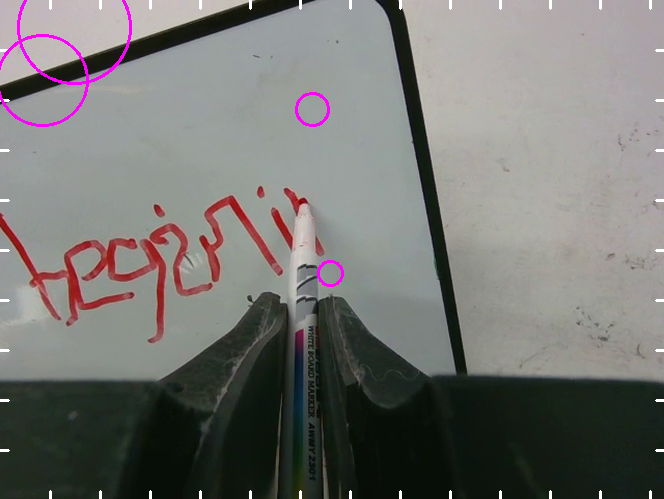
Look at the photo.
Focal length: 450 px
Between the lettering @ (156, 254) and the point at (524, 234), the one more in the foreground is the lettering @ (156, 254).
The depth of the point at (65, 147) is 16.5 centimeters.
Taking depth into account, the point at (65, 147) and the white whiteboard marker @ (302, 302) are 11.1 centimeters apart.
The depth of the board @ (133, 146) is 16.7 centimeters.
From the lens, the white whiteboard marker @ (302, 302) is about 13.6 centimeters away.
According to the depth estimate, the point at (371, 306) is 20.6 centimeters from the camera.
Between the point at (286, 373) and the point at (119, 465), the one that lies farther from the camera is the point at (286, 373).
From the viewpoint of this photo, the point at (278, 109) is 16.6 centimeters away.
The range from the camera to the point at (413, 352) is 22.0 centimeters.
